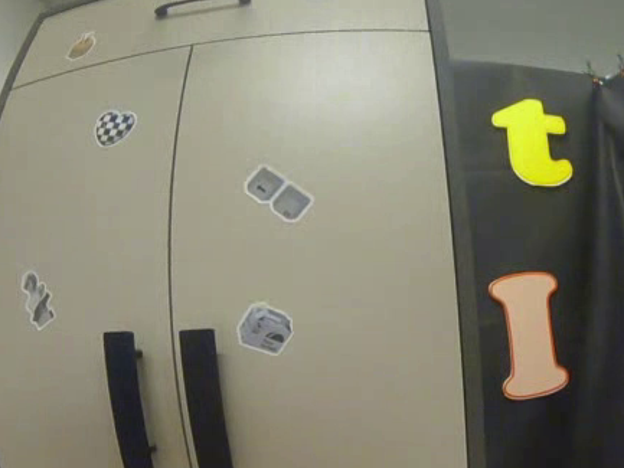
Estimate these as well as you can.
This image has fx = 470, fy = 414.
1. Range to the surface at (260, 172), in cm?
41.8 centimeters
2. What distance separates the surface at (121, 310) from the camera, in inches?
15.5 inches
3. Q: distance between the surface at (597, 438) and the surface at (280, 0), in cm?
114.2 centimeters
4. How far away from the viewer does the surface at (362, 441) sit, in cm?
34.8 centimeters
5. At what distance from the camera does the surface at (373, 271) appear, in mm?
384 millimeters
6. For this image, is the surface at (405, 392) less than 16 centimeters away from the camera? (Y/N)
N
